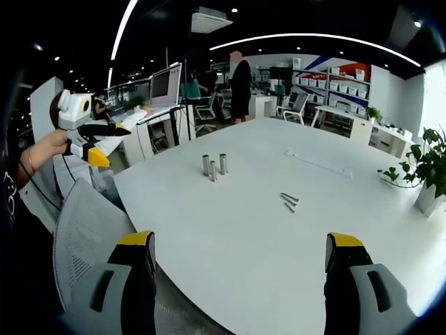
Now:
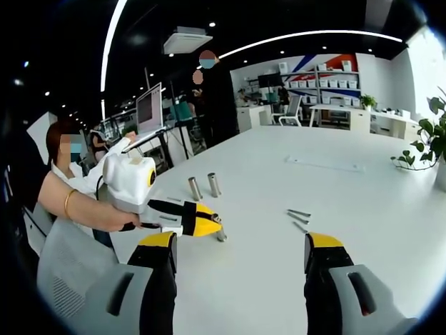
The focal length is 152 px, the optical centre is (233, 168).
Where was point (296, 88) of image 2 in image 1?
[305, 86]
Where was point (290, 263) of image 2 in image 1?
[279, 232]
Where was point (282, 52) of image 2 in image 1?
[298, 48]
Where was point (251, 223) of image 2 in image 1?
[252, 199]
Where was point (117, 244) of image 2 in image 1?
[130, 207]
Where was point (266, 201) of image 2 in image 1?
[265, 184]
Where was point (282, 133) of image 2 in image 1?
[285, 128]
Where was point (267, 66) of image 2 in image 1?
[280, 59]
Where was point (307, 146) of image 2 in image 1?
[306, 145]
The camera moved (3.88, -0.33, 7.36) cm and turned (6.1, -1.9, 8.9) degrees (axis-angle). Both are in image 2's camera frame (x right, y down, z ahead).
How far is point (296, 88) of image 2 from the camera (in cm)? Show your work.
Same point in image 1: (305, 86)
Lens distortion: too large to triangulate
Estimated depth ≈ 466.1 cm
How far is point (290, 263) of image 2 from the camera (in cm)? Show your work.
Same point in image 1: (279, 232)
Lens distortion: too large to triangulate
Estimated depth ≈ 19.0 cm
